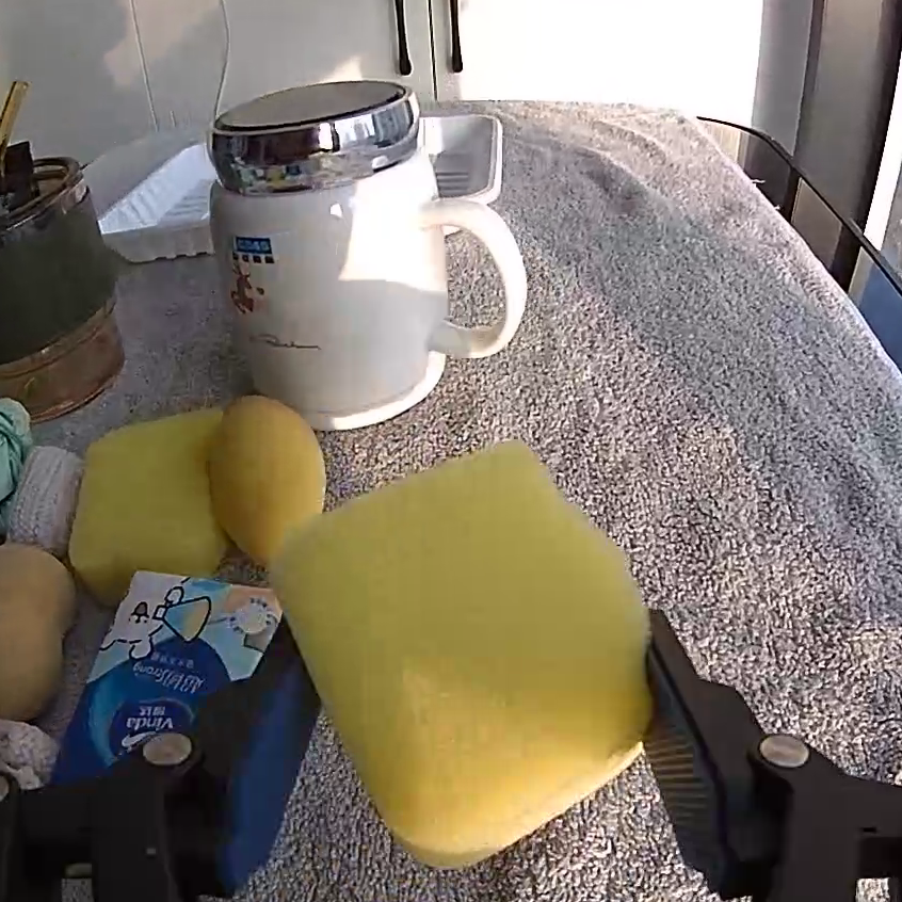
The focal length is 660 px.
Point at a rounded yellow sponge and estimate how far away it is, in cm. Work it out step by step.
Position in the image: (267, 462)
Edge pixels: (216, 517), (308, 425)
Apparent size = sqrt((308 - 216)**2 + (517 - 425)**2) = 130 px
True size ~ 4.2 cm
Distance = focal length * true size / apparent size = 660 * 4.2 / 130 = 21.3 cm
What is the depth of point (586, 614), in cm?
10.4
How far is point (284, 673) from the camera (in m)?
0.095
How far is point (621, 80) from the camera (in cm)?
67.8
